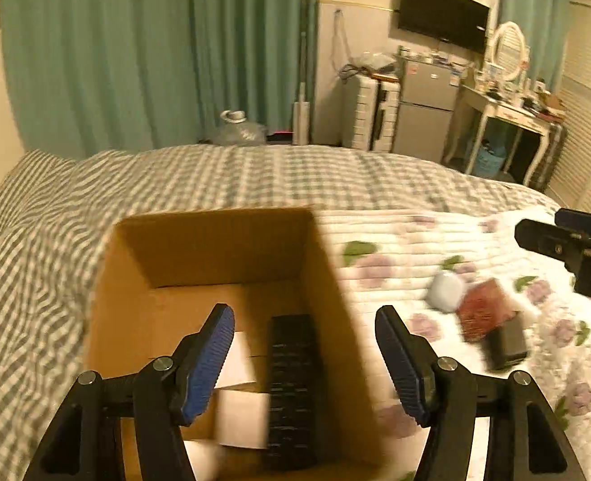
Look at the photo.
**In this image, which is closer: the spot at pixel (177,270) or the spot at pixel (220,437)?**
spot at pixel (220,437)

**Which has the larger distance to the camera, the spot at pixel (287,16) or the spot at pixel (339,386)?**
spot at pixel (287,16)

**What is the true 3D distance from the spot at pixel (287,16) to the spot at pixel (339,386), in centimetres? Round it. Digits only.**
219

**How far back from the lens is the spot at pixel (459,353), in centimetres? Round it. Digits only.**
27

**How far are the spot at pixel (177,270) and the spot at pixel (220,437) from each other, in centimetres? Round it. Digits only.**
17

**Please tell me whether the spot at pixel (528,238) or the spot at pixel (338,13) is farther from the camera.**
spot at pixel (338,13)

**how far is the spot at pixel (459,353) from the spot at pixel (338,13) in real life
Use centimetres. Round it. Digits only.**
209

